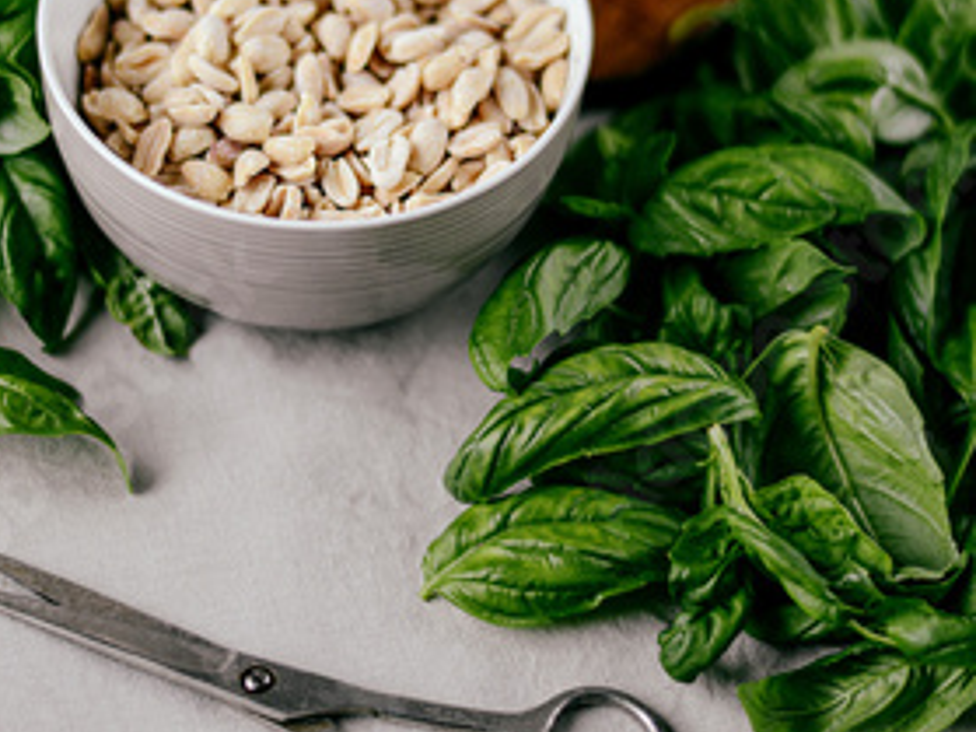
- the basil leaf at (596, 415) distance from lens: 59.6 cm
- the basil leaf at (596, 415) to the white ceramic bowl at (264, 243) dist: 8.5 cm
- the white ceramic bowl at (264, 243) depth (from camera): 60.2 cm
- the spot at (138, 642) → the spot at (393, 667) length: 5.9 cm
